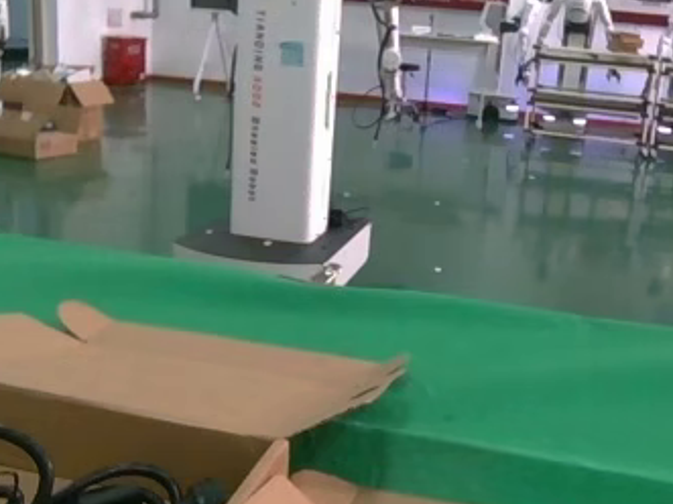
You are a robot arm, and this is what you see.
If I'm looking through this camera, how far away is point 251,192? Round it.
104 inches
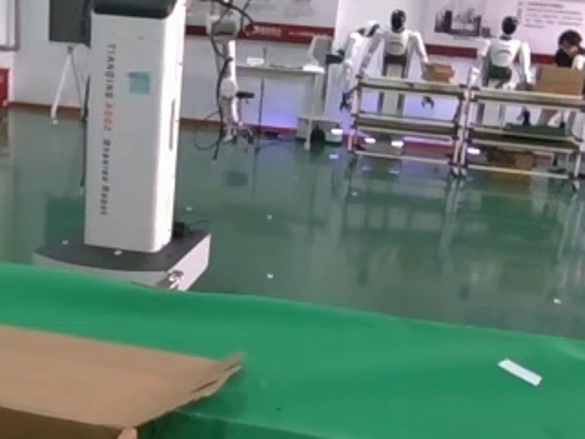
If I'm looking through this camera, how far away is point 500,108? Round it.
238 inches
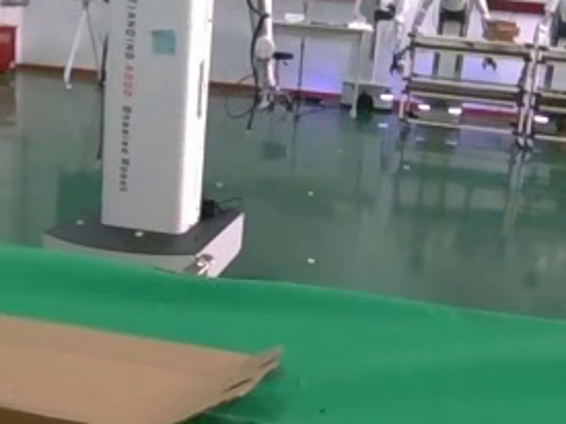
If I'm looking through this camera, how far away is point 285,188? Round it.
172 inches
